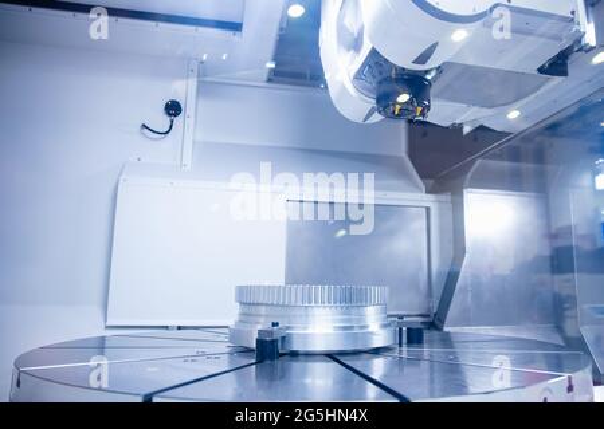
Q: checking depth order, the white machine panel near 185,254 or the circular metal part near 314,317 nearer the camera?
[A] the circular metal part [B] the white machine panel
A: [A]
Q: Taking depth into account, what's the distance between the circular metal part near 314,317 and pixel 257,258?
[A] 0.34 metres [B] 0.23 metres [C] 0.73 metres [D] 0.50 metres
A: [C]
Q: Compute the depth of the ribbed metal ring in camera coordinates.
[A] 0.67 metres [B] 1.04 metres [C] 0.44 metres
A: [B]
